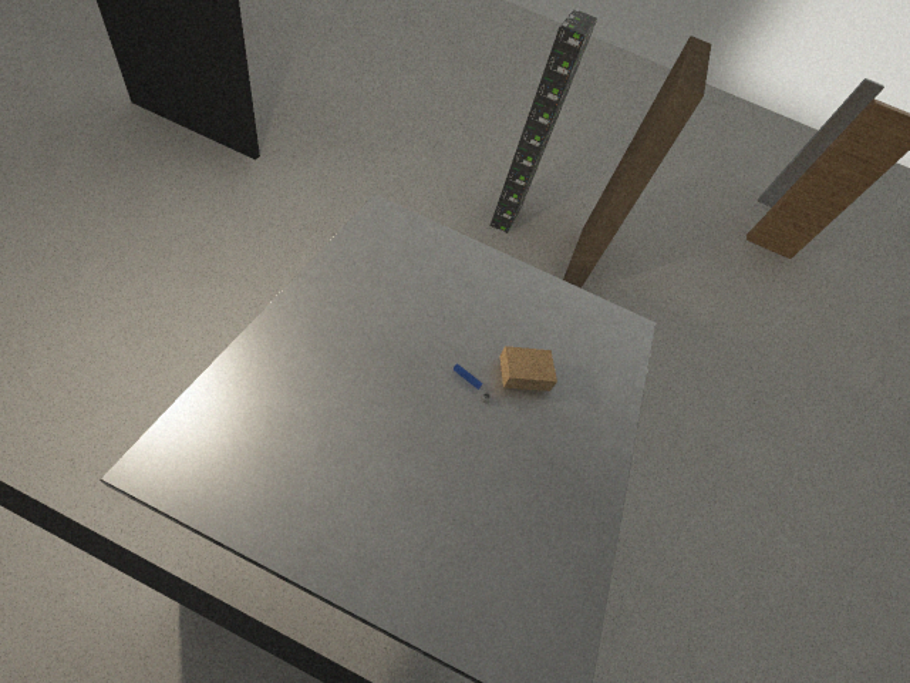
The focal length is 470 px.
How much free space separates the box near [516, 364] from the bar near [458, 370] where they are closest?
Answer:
4.6 centimeters.
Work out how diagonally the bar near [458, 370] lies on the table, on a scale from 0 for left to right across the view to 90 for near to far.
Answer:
38°.
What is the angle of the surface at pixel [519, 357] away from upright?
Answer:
90°.
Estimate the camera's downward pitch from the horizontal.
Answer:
52°.
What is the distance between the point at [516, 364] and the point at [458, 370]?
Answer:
11.7 centimeters.
